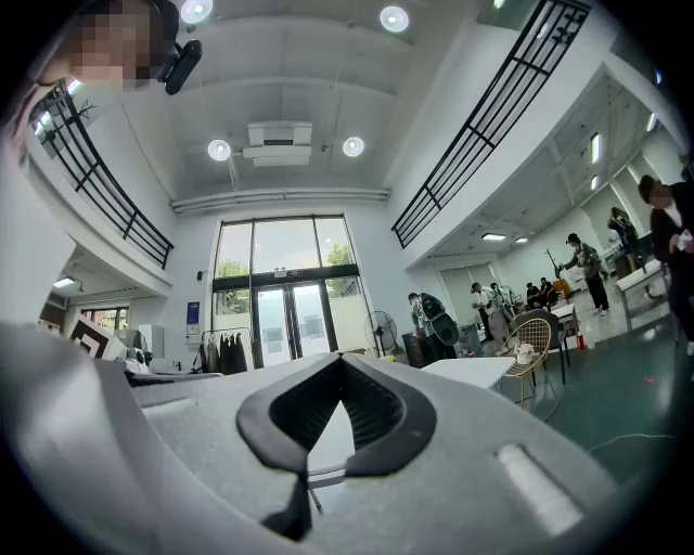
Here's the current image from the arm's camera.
> What distance separates the spot at 277,192 from the camera?
3.74 m
> Give me the direct distance from the spot at 294,319 to the spot at 299,334.
0.34 m
> How distant is the spot at 411,221 from the spot at 277,192?
3.46 m
> is the camera less than 5 m away from the spot at 294,319
yes
> Along the viewing direction, how far away is the spot at 299,334?
3.28 m
> How far off is the spot at 411,221 from whoever took this picture?
3.80 m
> does the spot at 345,339 sit further than 6.4 m away from the lens
no
